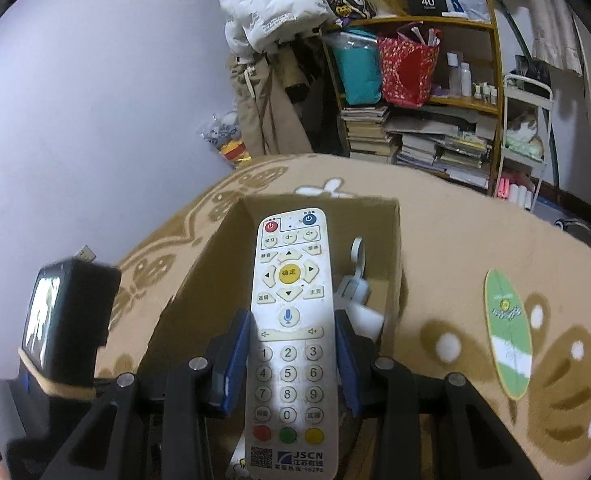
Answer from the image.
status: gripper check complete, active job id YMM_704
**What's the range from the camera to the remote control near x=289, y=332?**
Maybe 4.1 inches.

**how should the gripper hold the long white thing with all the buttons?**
gently by its sides, avoiding the buttons

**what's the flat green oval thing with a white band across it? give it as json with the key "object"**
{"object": "green oval card"}

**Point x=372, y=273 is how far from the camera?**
The camera is 9.5 inches from point x=372, y=273.

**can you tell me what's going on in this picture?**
a gripper with blue pads is holding a white remote control over an open cardboard box on a tan patterned cloth, with cluttered shelves in the background.

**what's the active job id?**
the active job id is YMM_704.

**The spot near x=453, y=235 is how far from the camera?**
It's roughly 10.4 inches from the lens.

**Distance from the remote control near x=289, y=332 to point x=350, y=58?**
Estimated: 37.1 inches.

